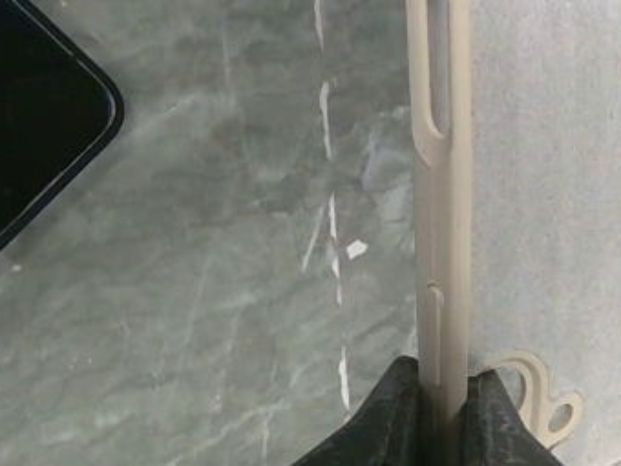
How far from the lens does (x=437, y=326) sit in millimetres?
113

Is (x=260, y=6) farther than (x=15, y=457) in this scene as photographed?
Yes

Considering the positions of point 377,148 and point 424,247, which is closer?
point 424,247

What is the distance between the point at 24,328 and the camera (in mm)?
262

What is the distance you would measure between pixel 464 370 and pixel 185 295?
6.95 inches

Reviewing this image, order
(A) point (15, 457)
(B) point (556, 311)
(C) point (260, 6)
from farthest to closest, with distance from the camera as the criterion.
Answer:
(C) point (260, 6)
(A) point (15, 457)
(B) point (556, 311)

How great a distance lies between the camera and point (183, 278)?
28.1cm

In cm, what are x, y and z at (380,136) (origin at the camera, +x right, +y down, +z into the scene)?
(2.8, -3.8, 31.1)

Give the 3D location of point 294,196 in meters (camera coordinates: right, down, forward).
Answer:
(-0.004, -0.013, 0.297)

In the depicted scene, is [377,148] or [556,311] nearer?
[556,311]

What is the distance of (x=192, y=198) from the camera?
282mm

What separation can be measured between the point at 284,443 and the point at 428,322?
0.19 metres

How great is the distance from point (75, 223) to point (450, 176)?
0.19 meters

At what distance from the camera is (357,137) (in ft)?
1.01

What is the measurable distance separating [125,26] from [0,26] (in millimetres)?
38

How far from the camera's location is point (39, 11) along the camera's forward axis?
25.3 cm

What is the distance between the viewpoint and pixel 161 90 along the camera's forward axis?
278 millimetres

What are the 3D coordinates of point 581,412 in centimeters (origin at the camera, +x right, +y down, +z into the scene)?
(5.3, 3.5, 14.6)

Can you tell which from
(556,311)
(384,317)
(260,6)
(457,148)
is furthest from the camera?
(384,317)

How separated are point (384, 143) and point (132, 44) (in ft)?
0.31

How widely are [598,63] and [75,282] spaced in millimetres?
194

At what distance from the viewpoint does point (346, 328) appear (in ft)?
1.00

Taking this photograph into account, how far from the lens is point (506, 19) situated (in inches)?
4.25
